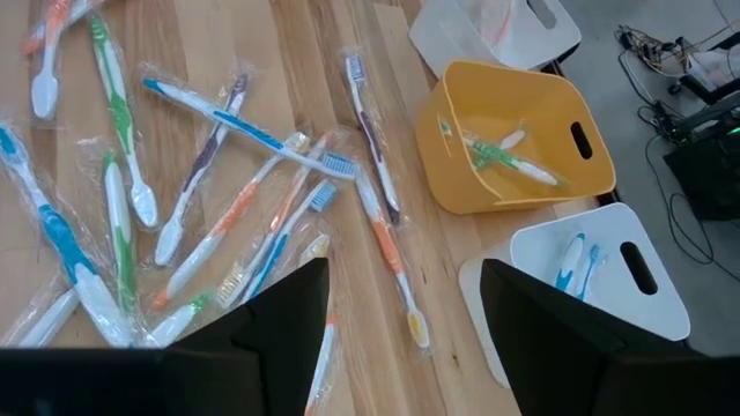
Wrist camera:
Would a small leftward step of the gripper, as seen by the wrist camera, shrink its side-to-side gap to the blue-and-white toothbrush seen at column 189, row 98? -> yes
With the picture turned half a revolution, where would the gripper lie relative to the blue-and-white toothbrush seen at column 189, row 98, right or left? -> left
To push the orange bin seen at column 489, row 97 off the farther of the photo's left and right edges, which side of it do I poke, left or right? -> right
